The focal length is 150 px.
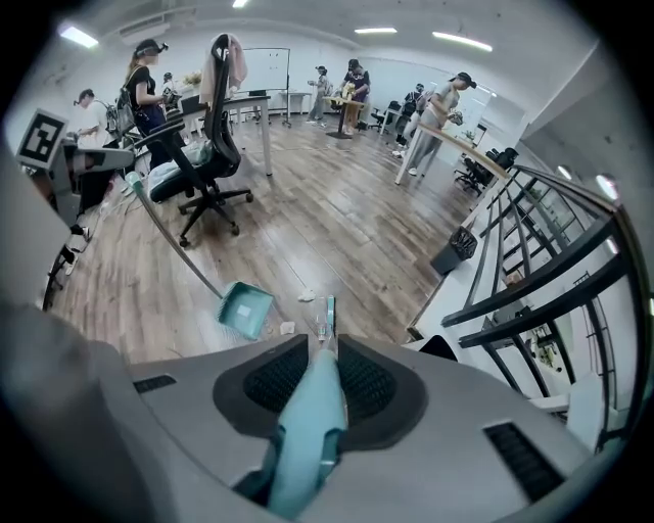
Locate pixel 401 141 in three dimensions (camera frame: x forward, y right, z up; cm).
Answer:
(292.7, 179.9, 281.3)

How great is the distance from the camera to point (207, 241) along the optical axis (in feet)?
3.034

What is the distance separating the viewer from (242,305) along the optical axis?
2.403 ft

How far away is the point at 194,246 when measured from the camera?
2.916ft

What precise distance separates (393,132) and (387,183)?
361.4cm

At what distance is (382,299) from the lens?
85.5 centimetres

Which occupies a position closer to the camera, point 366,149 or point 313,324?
point 313,324

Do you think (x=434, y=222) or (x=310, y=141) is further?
(x=310, y=141)

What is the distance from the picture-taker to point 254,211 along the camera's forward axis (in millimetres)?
1125

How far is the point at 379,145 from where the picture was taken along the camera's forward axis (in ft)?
8.648

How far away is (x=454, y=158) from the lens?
121.62 inches

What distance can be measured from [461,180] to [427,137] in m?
1.899

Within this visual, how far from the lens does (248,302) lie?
2.451ft

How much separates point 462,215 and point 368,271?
1.775 metres

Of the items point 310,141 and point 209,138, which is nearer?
point 209,138

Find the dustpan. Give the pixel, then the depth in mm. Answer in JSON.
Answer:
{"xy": [245, 310], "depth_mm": 726}

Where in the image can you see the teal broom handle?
[307,429]

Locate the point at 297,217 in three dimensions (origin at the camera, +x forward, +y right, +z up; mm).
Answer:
(1139, -208, 324)

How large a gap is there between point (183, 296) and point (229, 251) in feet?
1.301
